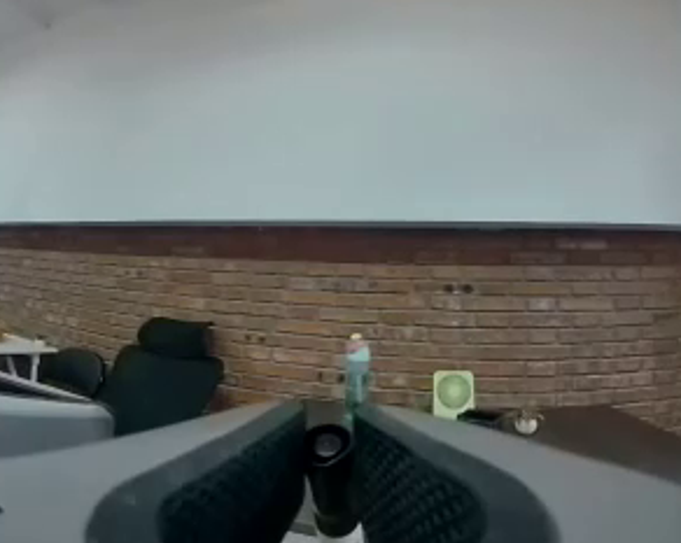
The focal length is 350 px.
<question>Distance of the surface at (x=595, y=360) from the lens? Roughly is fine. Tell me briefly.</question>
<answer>Depth: 1164 mm.</answer>
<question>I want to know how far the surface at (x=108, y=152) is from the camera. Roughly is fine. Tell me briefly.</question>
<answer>It's roughly 1567 mm from the lens.</answer>
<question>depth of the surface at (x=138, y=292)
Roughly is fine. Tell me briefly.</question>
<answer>Roughly 1572 mm from the viewpoint.</answer>
